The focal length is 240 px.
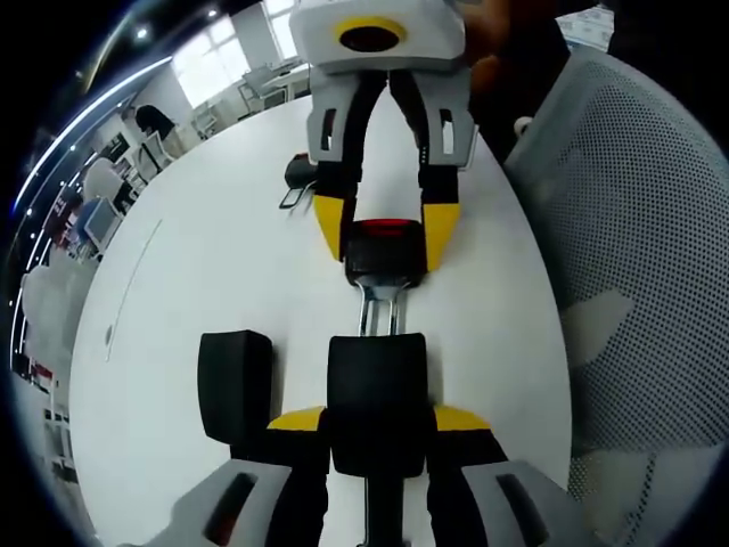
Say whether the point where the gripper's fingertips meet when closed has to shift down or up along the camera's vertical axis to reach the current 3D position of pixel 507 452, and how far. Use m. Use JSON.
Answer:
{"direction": "down", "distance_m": 0.037}

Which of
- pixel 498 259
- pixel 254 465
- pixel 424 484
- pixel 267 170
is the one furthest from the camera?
pixel 267 170

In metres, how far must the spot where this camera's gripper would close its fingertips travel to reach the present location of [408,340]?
0.035

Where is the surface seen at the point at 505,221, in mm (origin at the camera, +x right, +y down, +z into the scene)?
(108, -55, 173)

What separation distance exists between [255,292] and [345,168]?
0.387 ft

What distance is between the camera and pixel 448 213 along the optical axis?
13.2cm

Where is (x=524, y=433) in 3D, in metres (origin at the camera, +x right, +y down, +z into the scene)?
(0.089, 0.086, 0.103)

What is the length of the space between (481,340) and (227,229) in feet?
0.863

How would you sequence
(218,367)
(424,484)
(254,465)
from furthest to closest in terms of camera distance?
(218,367)
(424,484)
(254,465)

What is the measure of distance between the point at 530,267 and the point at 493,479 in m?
0.149

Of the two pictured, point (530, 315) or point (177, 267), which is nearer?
point (530, 315)

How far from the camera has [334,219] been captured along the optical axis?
149 millimetres

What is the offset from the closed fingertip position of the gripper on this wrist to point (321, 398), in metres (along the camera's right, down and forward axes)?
(-0.035, 0.009, 0.019)

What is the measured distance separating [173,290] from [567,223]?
0.397 metres

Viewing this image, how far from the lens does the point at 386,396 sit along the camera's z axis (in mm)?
97

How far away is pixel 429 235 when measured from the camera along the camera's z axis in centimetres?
14.2

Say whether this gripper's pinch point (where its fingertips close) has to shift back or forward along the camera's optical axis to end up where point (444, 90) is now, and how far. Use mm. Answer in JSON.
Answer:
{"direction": "back", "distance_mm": 20}

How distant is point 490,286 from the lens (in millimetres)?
150

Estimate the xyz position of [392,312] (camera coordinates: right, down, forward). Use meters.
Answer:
(0.011, 0.016, 0.150)

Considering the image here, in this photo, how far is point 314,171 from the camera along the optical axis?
0.708 feet

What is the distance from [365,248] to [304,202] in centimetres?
11.0

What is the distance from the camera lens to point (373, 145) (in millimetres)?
252

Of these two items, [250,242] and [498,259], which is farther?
[250,242]

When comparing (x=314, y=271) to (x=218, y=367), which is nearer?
(x=218, y=367)

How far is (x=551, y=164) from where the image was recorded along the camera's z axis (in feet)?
0.518

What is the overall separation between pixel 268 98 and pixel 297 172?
204.3 centimetres

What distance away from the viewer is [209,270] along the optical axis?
0.202m
